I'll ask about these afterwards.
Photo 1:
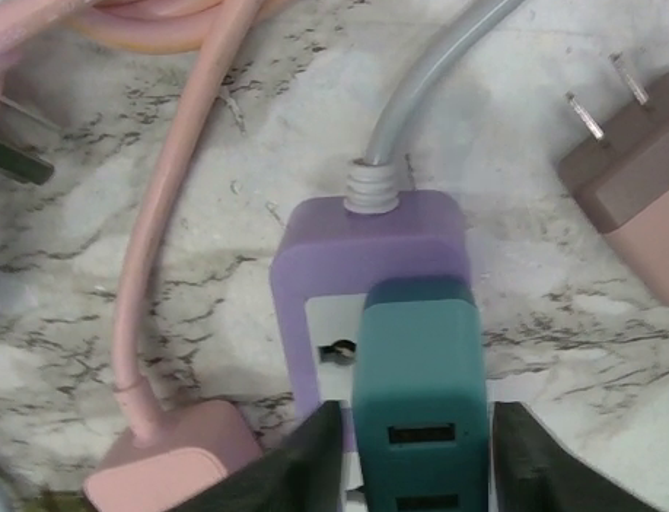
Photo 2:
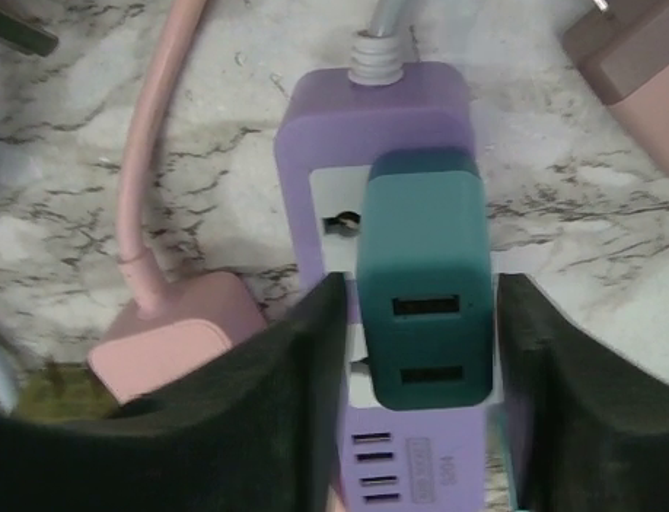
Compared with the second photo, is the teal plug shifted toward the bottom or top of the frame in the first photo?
Bottom.
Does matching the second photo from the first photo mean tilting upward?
No.
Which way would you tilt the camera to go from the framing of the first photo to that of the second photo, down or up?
Down.
